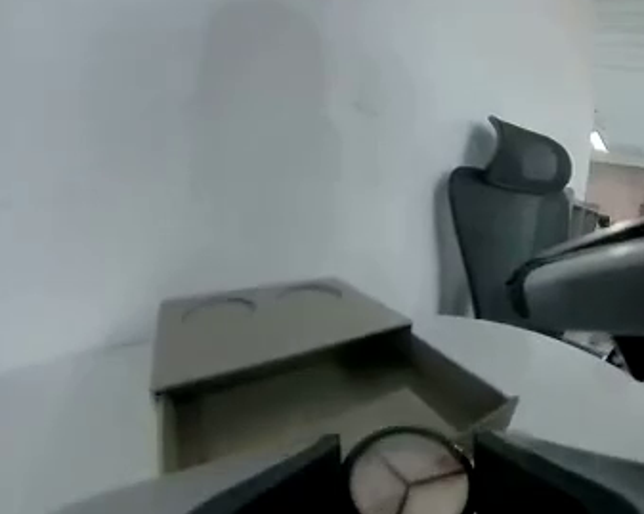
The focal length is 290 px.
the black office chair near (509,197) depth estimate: 60.9 cm.
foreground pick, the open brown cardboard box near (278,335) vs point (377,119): The open brown cardboard box near (278,335).
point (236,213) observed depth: 38.2 cm.
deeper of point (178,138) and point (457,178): Point (457,178).
